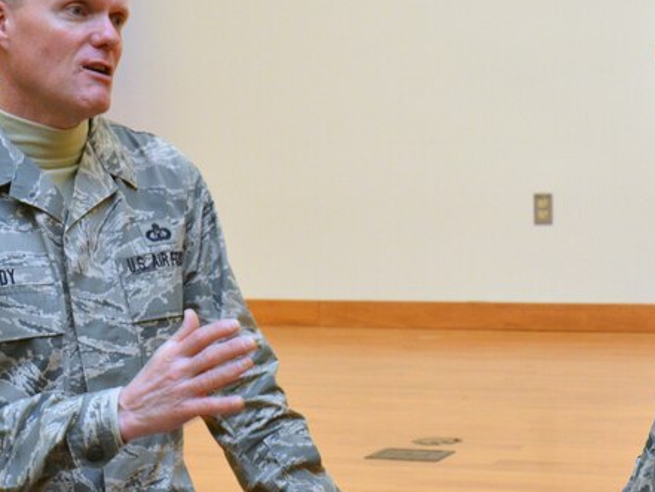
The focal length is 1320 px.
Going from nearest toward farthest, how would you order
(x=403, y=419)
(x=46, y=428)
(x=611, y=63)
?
1. (x=46, y=428)
2. (x=403, y=419)
3. (x=611, y=63)

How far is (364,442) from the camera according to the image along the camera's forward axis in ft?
10.9

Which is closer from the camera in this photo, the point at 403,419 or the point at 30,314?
the point at 30,314

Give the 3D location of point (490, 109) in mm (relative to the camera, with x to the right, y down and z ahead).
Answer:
(704, -589, 5671)

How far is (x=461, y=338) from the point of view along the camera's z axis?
5473 millimetres

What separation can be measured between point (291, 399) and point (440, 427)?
0.68m

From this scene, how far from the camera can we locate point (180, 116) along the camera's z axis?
6.25 m

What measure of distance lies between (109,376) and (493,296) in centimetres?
408

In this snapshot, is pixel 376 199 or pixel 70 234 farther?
pixel 376 199

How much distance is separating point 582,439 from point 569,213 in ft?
7.90

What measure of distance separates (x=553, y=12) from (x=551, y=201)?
0.79m

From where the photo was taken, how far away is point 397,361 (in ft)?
15.8

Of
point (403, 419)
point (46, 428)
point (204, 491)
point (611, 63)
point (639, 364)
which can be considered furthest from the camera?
point (611, 63)

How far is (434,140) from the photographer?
5788 mm

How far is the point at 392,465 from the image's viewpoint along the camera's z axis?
9.94 ft

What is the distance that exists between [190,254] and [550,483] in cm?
120

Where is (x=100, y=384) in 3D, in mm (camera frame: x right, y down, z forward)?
(-300, 183, 1764)

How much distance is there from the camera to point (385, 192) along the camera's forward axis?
589 centimetres

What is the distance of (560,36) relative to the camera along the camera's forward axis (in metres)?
5.52

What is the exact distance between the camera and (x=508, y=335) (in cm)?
556

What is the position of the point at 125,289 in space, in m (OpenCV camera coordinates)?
(-0.27, 0.06, 1.82)

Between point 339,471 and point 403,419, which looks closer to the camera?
point 339,471

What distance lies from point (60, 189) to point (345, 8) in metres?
4.22
